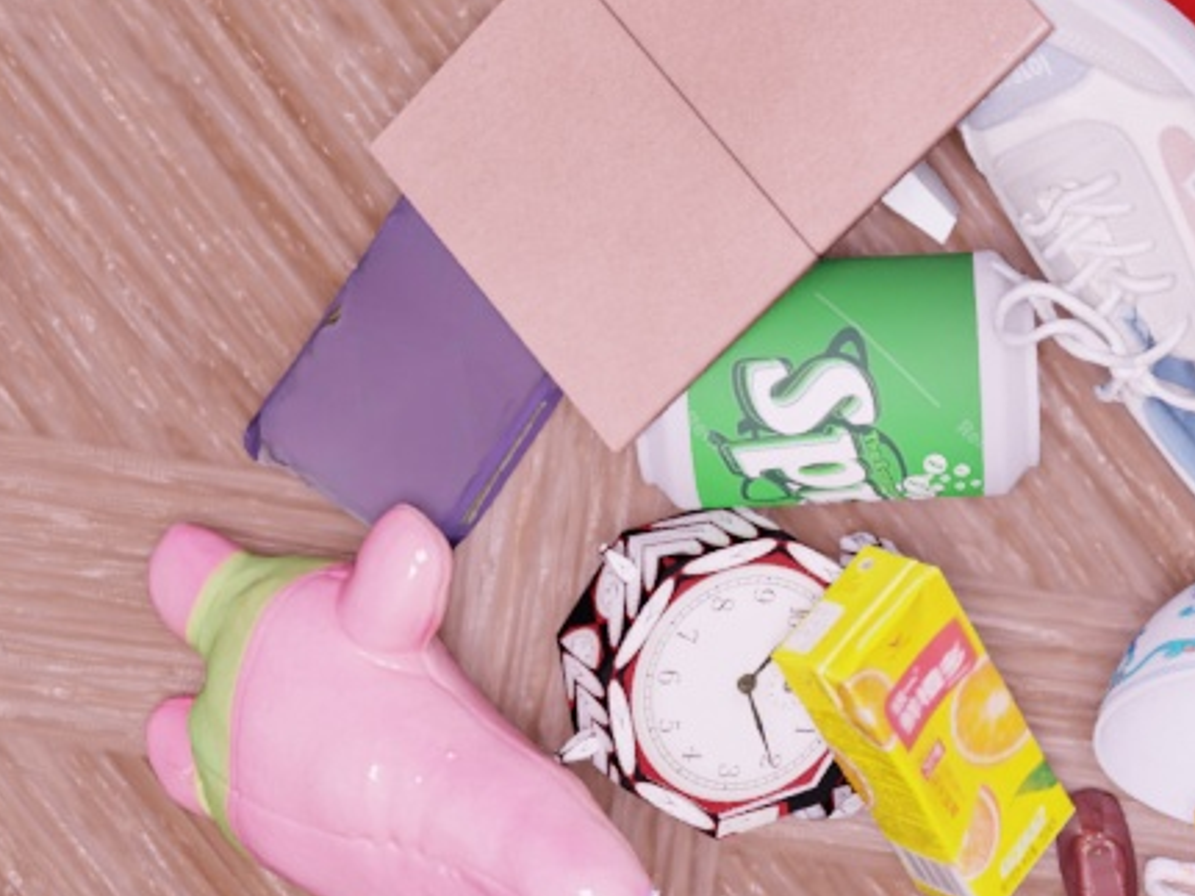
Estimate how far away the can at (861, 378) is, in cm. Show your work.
Endpoints: (639, 436), (1038, 416)
Physical span ≈ 14.3 cm
Apparent span = √((1038 − 639)² + (436 − 416)²) = 400 px
Focal length ≈ 2540 px
Depth = focal length × physical span ÷ apparent span = 2540 × 14.3 ÷ 400 = 90.8 cm
